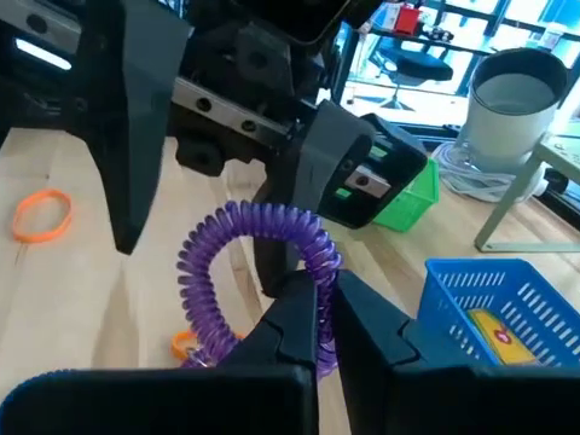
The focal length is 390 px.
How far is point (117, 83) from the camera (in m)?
0.115
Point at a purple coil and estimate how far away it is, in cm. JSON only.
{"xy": [279, 222], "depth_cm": 10.9}
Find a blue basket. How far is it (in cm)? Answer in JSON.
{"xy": [499, 284], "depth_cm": 35.8}
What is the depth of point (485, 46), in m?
2.986
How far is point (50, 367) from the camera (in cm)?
24.1
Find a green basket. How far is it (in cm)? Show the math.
Pixel: (417, 198)
Edge pixels: (389, 227), (438, 175)
Size in the image = √((438 − 389)² + (227 − 175)²) = 71 px
True size ≈ 8.4 cm
Distance from the camera = focal length × true size ÷ size in the image = 390 × 8.4 ÷ 71 = 46.1 cm
